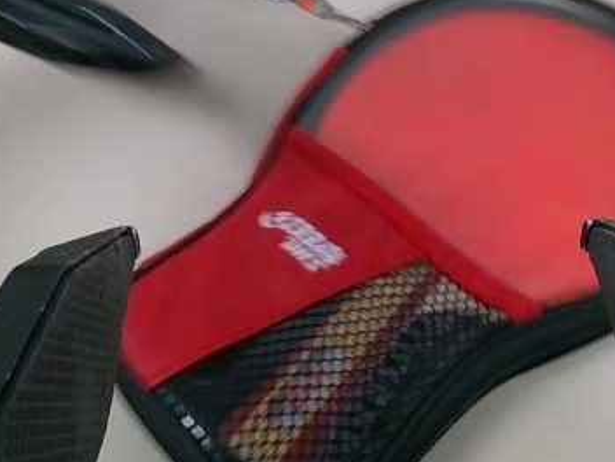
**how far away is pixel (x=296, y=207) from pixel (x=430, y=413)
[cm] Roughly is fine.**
9 centimetres

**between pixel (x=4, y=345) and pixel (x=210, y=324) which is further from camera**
pixel (x=210, y=324)

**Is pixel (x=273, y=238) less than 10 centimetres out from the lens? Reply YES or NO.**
NO

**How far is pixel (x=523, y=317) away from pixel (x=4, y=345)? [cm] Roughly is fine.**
22 centimetres

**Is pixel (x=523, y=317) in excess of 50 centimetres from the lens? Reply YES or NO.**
NO

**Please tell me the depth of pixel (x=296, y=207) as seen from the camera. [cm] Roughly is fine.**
28 centimetres

